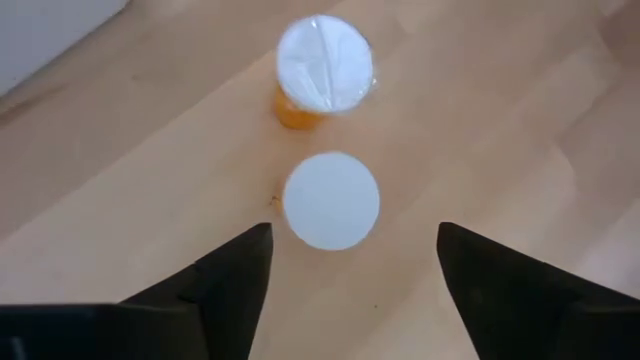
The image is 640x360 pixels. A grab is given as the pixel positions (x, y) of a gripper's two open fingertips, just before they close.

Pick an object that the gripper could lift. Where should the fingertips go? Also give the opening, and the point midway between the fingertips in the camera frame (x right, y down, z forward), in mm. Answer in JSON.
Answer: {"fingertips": [[306, 260], [326, 139]], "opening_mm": 66, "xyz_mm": [-3, 8, 173]}

